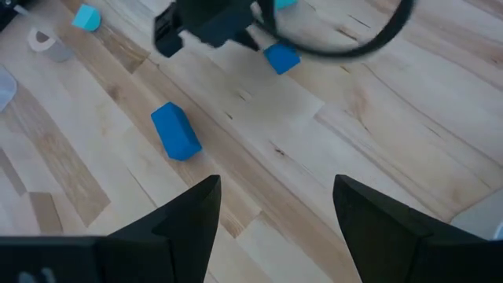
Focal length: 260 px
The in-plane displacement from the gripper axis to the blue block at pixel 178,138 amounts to 9.5 cm left and 3.7 cm down.
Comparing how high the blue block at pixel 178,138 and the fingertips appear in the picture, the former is higher.
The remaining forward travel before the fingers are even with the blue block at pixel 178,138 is 17.2 cm.
